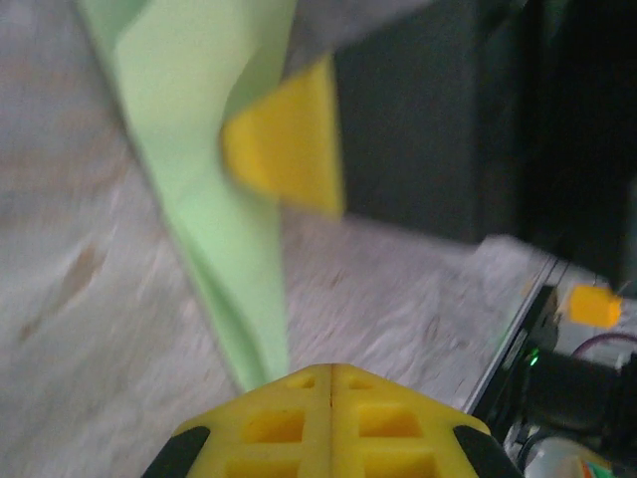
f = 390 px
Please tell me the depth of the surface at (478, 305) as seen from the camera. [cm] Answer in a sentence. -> The range from the camera to the surface at (478, 305) is 25.9 cm.
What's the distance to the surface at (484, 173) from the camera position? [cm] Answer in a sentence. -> The range from the camera to the surface at (484, 173) is 8.9 cm.
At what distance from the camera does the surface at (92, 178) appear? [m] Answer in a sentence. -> The z-distance from the camera to the surface at (92, 178) is 0.088 m.
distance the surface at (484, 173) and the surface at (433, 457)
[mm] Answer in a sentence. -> The 3D distance between the surface at (484, 173) and the surface at (433, 457) comes to 61 mm.
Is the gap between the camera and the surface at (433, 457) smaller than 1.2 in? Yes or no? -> No.
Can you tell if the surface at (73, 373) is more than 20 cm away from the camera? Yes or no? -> No.
